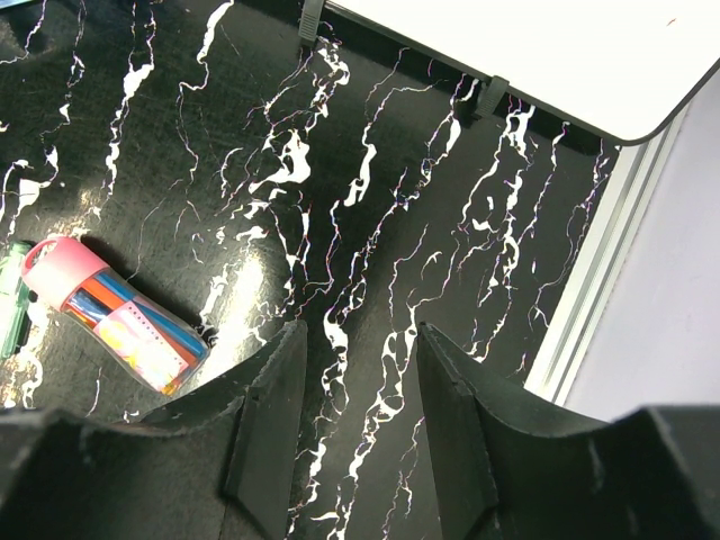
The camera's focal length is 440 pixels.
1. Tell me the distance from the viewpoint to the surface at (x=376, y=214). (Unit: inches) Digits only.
14.0
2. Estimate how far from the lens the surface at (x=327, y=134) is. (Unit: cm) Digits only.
34.1
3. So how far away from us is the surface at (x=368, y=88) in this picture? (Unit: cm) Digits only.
34.3
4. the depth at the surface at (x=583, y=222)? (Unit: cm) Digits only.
38.8
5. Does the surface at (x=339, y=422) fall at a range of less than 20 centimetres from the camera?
No.
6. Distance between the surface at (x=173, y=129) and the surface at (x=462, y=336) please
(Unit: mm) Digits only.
282
